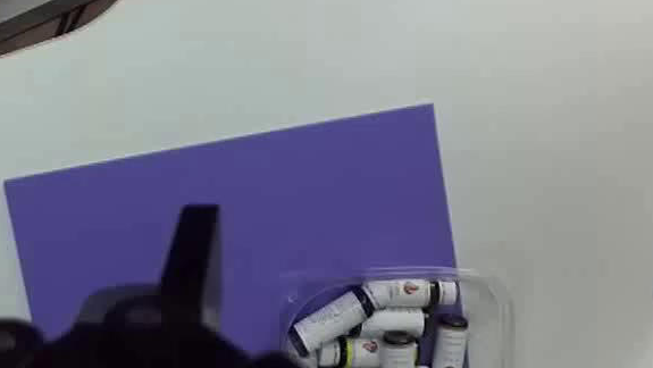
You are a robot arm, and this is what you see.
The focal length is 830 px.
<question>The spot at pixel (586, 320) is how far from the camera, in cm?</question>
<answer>Somewhere near 71.6 cm.</answer>
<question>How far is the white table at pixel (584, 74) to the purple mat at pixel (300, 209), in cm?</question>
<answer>~25.4 cm</answer>
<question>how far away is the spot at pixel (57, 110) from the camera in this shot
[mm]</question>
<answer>Around 579 mm.</answer>
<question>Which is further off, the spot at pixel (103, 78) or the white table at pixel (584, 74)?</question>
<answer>The white table at pixel (584, 74).</answer>
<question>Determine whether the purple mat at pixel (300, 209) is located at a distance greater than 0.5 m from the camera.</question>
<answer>yes</answer>
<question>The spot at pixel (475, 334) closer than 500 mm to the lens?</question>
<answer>no</answer>
